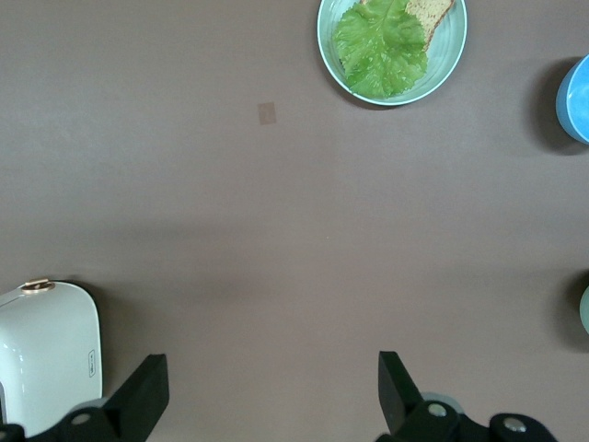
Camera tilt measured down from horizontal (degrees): 82
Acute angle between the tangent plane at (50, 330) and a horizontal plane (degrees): 86
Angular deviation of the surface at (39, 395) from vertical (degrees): 11
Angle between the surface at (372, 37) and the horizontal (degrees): 13
